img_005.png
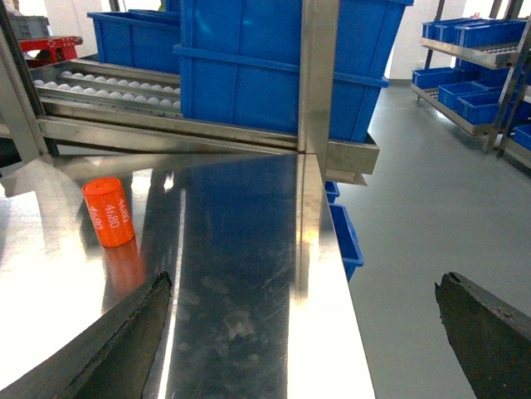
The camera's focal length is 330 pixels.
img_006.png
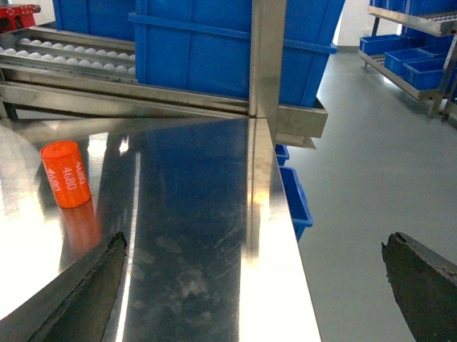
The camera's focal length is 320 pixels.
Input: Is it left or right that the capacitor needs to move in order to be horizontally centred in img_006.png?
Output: right
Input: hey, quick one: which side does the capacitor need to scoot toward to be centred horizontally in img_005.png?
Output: right
